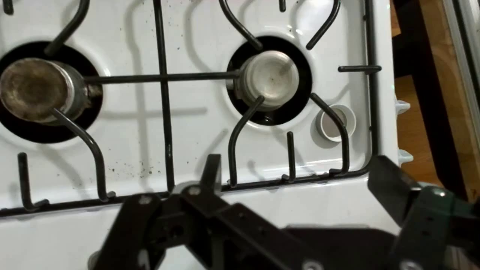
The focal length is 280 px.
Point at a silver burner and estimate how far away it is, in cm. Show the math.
Location: (272, 79)
Endpoints: (249, 105), (286, 54)
Span in pixels = sqrt((286 - 249)**2 + (105 - 54)**2) = 63 px
Physical span ~ 6.9 cm
Distance = focal length * physical span / span in pixels = 280 * 6.9 / 63 = 30.7 cm
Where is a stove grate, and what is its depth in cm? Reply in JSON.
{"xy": [165, 112], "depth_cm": 29.9}
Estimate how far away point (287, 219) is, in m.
0.302
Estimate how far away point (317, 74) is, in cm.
32.5
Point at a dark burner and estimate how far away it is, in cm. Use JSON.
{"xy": [33, 90], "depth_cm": 26.2}
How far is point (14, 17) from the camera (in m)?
0.271
